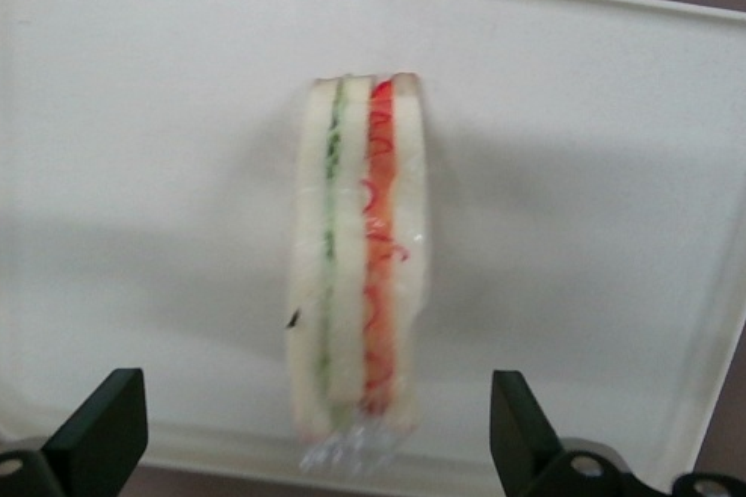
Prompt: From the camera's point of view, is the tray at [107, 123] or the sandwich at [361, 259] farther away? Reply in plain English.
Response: Given the sandwich at [361, 259] and the tray at [107, 123], the farther one from the lens is the tray.

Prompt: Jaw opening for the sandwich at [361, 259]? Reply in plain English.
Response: To fit around the sandwich at [361, 259], the fingers should spread 5.2 cm.

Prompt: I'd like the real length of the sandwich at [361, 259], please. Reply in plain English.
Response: In real life, the sandwich at [361, 259] is about 14.8 cm long.

